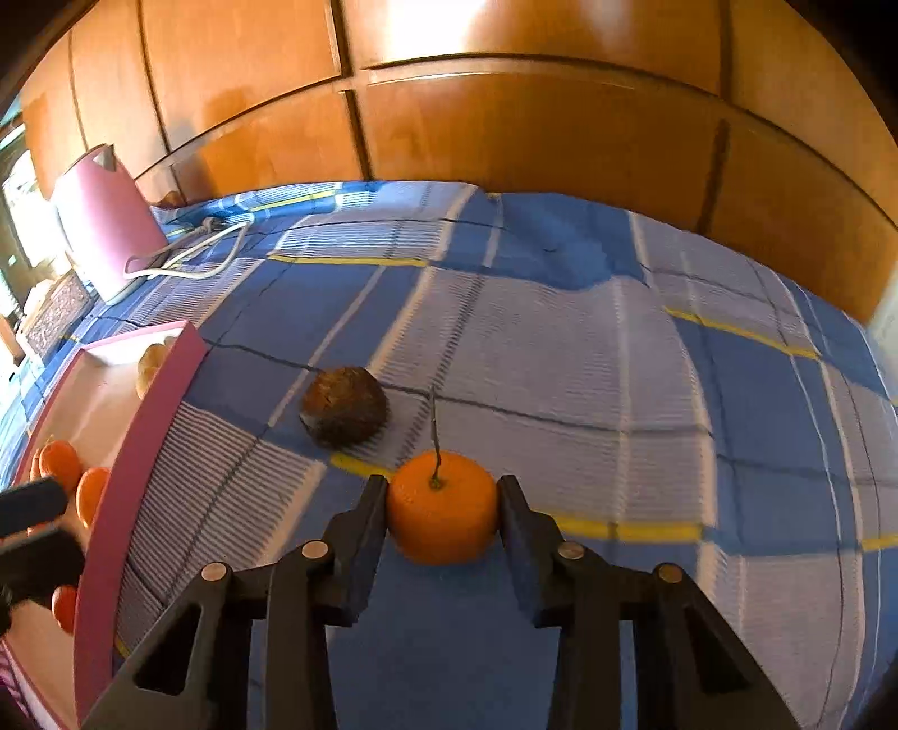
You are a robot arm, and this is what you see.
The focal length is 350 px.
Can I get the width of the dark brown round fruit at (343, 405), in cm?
4.0 centimetres
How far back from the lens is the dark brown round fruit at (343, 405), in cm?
14.6 centimetres
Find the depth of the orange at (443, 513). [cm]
9.7 centimetres
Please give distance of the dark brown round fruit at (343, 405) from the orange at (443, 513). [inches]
2.8 inches
